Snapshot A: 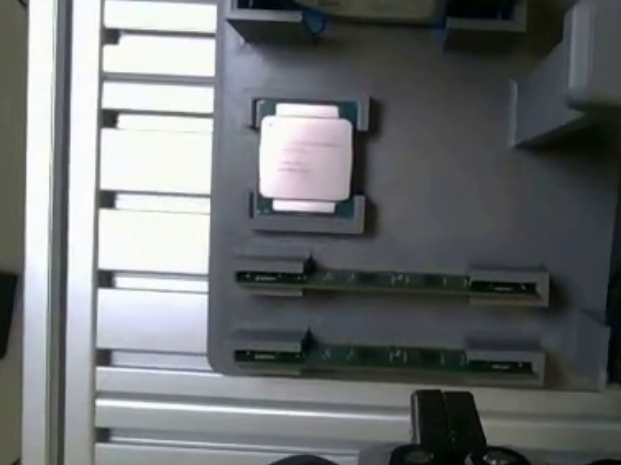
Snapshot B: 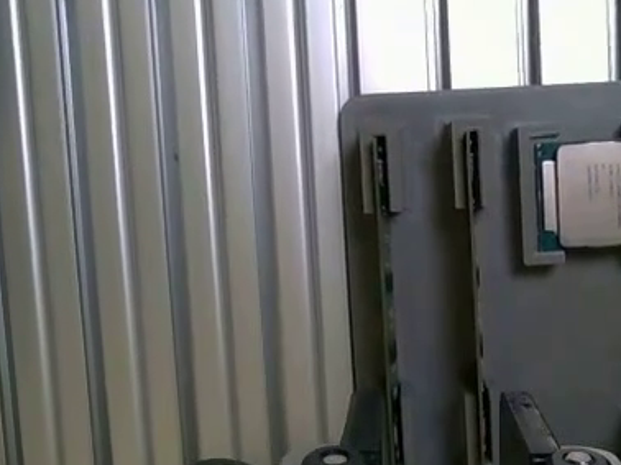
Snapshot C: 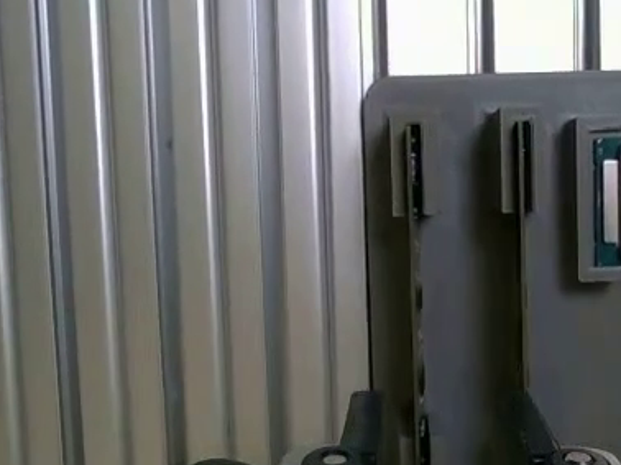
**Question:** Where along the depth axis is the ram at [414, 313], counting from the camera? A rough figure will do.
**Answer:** about 216mm

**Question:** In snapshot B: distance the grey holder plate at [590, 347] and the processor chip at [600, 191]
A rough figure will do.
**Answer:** about 70mm

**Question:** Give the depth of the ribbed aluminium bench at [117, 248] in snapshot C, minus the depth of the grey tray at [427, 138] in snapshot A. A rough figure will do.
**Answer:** -49mm

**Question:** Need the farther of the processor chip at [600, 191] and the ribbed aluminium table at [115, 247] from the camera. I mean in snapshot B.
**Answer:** the ribbed aluminium table

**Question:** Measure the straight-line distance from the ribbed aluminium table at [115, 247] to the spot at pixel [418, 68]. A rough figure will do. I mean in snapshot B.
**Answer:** about 155mm

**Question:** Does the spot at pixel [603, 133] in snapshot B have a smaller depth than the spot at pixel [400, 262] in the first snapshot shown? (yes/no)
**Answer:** yes

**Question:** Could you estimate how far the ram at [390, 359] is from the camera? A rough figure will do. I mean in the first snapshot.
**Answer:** about 299mm

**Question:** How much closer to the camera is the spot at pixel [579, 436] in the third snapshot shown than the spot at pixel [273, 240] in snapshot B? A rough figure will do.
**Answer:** 61mm

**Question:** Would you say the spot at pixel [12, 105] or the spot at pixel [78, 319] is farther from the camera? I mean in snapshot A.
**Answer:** the spot at pixel [12, 105]

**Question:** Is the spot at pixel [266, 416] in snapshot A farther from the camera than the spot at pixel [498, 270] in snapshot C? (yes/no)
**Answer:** yes

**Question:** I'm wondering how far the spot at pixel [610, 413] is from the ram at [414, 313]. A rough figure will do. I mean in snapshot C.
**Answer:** about 87mm

